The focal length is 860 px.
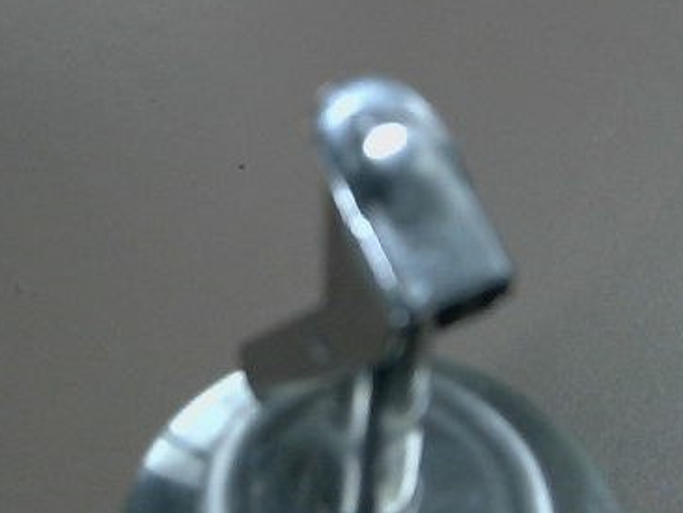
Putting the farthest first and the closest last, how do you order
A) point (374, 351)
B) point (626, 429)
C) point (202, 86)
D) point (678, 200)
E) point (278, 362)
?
point (202, 86) > point (678, 200) > point (626, 429) > point (278, 362) > point (374, 351)

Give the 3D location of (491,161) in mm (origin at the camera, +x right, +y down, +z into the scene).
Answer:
(58, -37, 338)

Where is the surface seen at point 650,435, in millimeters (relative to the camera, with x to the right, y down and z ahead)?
(93, 54, 277)

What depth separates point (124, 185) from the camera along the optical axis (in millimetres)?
326

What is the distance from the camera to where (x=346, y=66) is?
0.366 m

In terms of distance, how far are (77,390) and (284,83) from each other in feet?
0.511

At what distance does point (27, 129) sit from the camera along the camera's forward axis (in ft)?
1.120

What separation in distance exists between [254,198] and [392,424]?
160 mm

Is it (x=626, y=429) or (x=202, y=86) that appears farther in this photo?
(x=202, y=86)

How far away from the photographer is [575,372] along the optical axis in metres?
0.289

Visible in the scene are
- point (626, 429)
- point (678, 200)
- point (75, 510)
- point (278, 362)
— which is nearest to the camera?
point (278, 362)

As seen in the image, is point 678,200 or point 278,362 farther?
point 678,200

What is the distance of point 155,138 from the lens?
13.38 inches

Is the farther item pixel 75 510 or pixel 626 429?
pixel 626 429

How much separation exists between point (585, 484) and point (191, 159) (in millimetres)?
180

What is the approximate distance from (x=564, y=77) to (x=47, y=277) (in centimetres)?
22.3

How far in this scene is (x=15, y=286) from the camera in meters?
0.299

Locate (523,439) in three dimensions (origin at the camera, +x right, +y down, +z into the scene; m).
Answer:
(0.046, 0.046, 0.229)

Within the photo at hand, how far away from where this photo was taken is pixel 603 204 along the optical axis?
32.8cm

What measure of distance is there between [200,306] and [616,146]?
0.173 meters

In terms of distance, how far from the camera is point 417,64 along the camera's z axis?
1.206 feet

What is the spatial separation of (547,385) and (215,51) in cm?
19.6

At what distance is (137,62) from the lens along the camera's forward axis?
0.365 m
